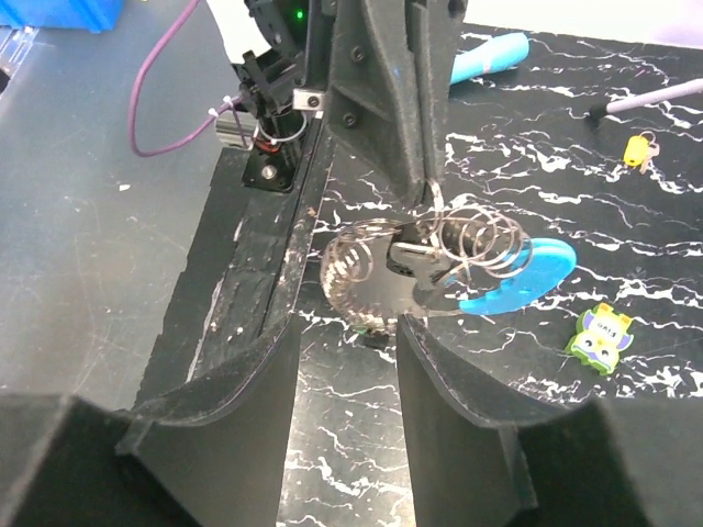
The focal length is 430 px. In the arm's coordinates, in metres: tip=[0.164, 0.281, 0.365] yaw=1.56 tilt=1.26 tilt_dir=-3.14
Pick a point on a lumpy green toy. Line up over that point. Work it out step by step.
Lumpy green toy: pixel (599, 340)
Spot straight below the gripper: (359, 408)
Error right in the picture ~ 0.263 m
Error up in the picture ~ 0.069 m
Picture right, in the arm's axes = (cos(yaw), sin(yaw)) = (cos(1.56), sin(1.56)) = (0.011, 1.000)
Picture up, in the arm's axes = (-sin(yaw), cos(yaw)) = (-1.000, 0.011)
Move = error right * picture right + error up * picture up = 0.263 * (0.011, 1.000) + 0.069 * (-1.000, 0.011) = (-0.066, 0.264) m
Goal = tip + move = (0.164, 0.281) + (-0.066, 0.264) = (0.098, 0.545) m
Length of the move = sqrt((-0.066)**2 + 0.264**2) = 0.272 m
Lined up already (within 0.02 m)? 0.272 >= 0.02, so no
